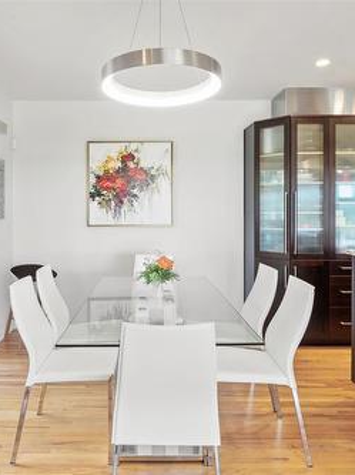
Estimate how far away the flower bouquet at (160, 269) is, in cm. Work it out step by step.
Edges: (137, 276), (178, 275)
True size ≈ 25.6 cm
Apparent size = √((178 − 137)² + (276 − 275)²) = 41 px
Focal length ≈ 440 px
Depth = focal length × true size / apparent size = 440 × 25.6 / 41 = 274.7 cm
